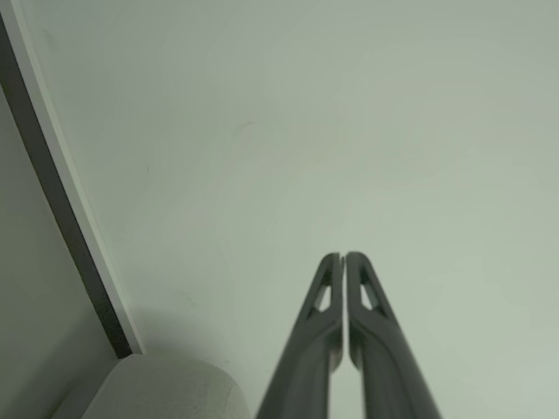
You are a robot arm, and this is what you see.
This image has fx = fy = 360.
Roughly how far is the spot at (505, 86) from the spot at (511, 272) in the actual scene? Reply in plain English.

The spot at (511, 272) lies at a distance from the spot at (505, 86) of about 36.3 centimetres.

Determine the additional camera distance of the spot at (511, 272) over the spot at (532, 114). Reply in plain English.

The spot at (511, 272) sits deeper in the scene than the spot at (532, 114), by 12.5 centimetres.

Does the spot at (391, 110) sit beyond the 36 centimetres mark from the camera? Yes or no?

yes

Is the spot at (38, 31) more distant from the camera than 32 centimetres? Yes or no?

yes

